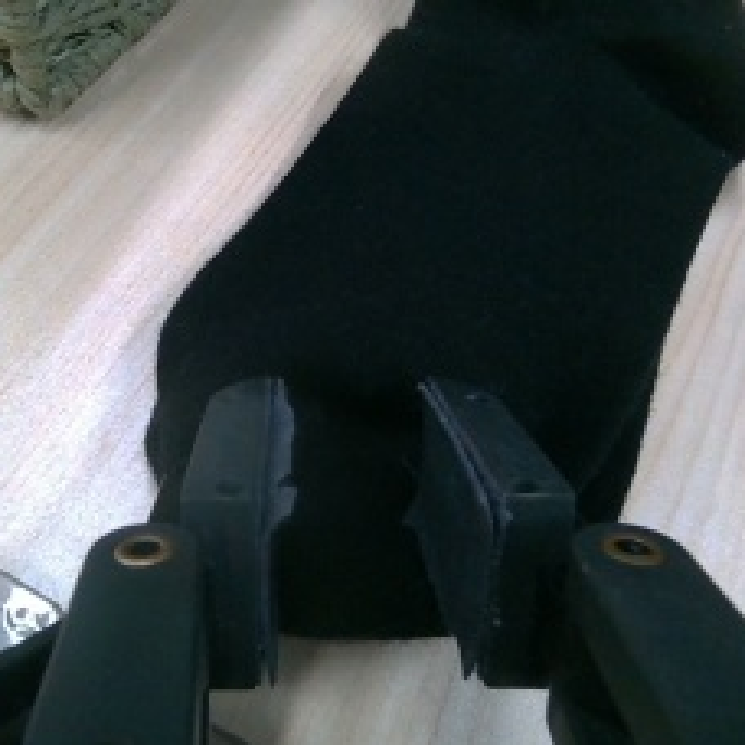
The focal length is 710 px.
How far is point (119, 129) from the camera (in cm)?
15.0
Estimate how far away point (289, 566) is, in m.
0.085
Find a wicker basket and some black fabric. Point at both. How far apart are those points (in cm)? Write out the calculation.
Wicker basket: pixel (24, 50), depth ≈ 13.1 cm
Black fabric: pixel (465, 243), depth ≈ 11.8 cm
Difference across the image ≈ 8.8 cm
Depth difference = 13.1 - 11.8 = 1.3 cm
Straight-line distance = √(difference across the image² + depth difference²) = √(8.8² + 1.3²) = 8.9 cm
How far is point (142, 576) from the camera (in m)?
0.064
